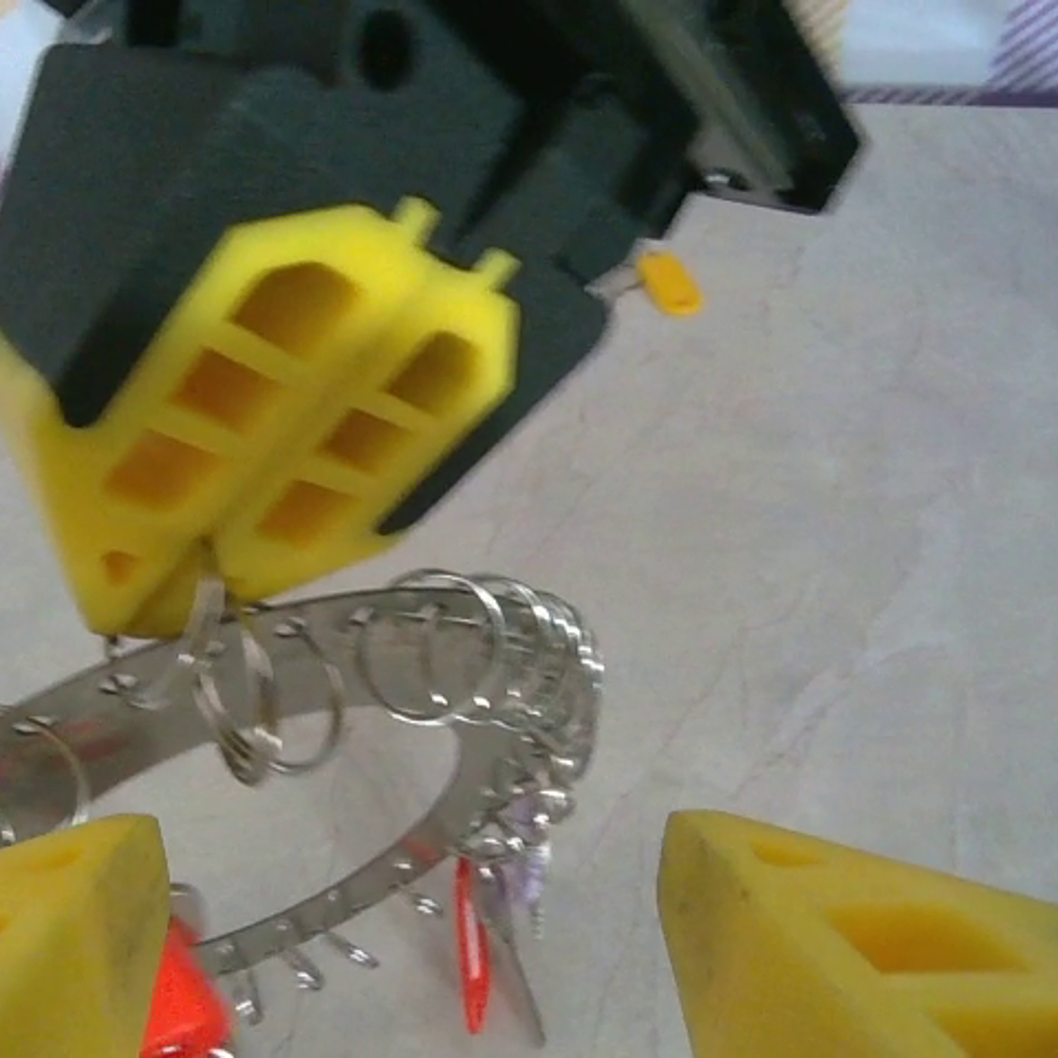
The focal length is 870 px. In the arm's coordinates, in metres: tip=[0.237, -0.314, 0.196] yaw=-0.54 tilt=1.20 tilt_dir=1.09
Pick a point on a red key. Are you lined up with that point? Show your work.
Red key: pixel (466, 966)
Spot straight below the gripper: below the picture
Gap right in the picture ≈ -0.010 m
Gap up in the picture ≈ 0.037 m
Picture right, in the arm's axes = (cos(yaw), sin(yaw)) = (cos(-0.54), sin(-0.54)) = (0.858, -0.514)
Picture up, in the arm's axes = (-sin(yaw), cos(yaw)) = (0.514, 0.858)
Move = gap right · picture right + gap up · picture up = -0.010 · (0.858, -0.514) + 0.037 · (0.514, 0.858) = (0.010, 0.037) m
New position = tip + move = (0.237, -0.314) + (0.010, 0.037) = (0.247, -0.277) m
Distance to move = √(0.010² + 0.037²) = 0.038 m
Lined up (within 0.02 m)? 0.038 ≥ 0.02, so no
